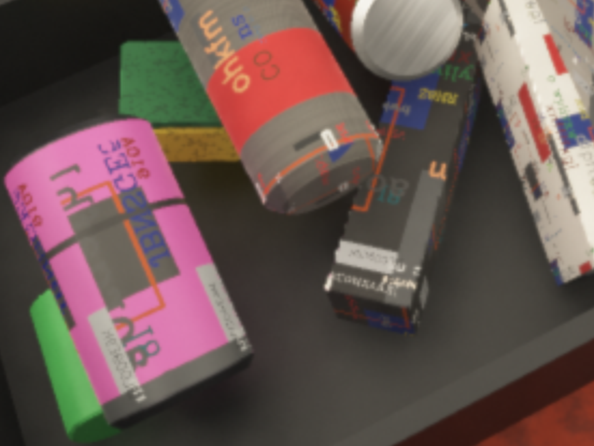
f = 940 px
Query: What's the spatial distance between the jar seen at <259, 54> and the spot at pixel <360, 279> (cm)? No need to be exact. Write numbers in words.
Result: eleven centimetres
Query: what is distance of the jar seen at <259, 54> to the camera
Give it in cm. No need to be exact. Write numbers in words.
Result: forty-one centimetres
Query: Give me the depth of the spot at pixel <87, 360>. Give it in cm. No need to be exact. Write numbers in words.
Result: forty centimetres
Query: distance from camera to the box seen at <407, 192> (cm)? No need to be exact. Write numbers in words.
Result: forty-four centimetres
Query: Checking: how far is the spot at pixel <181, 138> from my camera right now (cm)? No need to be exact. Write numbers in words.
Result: forty-six centimetres
